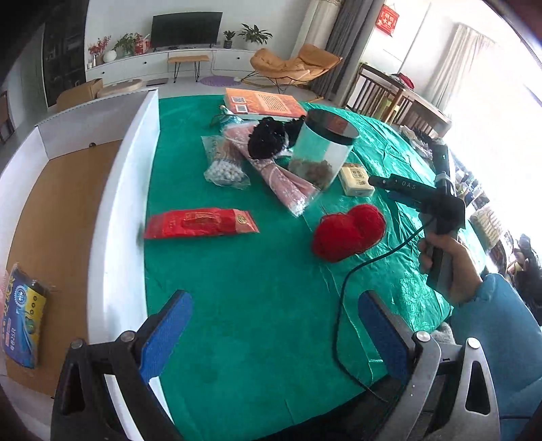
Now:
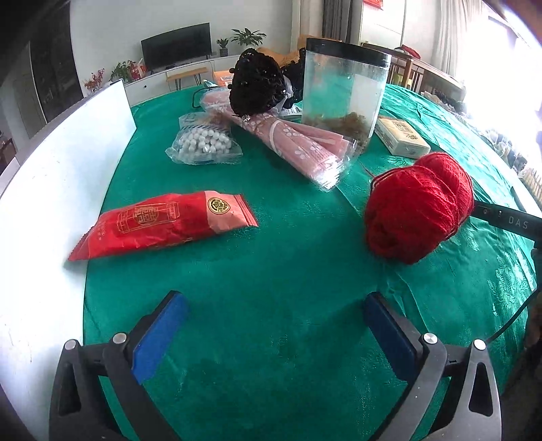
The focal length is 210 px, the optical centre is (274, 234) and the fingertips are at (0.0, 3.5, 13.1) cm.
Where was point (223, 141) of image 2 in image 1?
[239, 173]
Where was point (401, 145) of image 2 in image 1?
[352, 189]
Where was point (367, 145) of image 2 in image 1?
[328, 187]
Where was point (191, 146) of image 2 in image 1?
[219, 172]
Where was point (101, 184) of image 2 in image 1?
[146, 182]
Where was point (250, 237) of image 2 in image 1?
[253, 237]
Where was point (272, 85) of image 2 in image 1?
[277, 143]
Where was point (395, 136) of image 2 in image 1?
[348, 183]
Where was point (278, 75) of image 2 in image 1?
[282, 134]
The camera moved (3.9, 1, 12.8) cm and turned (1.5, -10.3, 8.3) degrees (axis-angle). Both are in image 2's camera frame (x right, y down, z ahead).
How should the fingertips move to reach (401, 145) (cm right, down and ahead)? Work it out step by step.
In image 1: (352, 189)
Lens distortion: too large to triangulate
Depth by eye ≈ 19.7 cm
Right of the camera ≈ 15.0 cm
Down from the camera ≈ -10.4 cm
Offset = (right, down, depth) − fingertips = (15.0, -10.4, 19.7) − (0.0, 3.5, 13.1) = (15.0, -13.9, 6.6) cm
If I closed now, would that point be between the fingertips? no
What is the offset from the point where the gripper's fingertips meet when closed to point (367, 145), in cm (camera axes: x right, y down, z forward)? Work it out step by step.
In image 1: (328, 187)
Lens distortion: too large to triangulate
Depth by eye ≈ 20.0 cm
Right of the camera ≈ 10.2 cm
Down from the camera ≈ -9.7 cm
Offset = (right, down, depth) − fingertips = (10.2, -9.7, 20.0) − (0.0, 3.5, 13.1) = (10.2, -13.2, 6.9) cm
If I closed now, would that point be between the fingertips? no
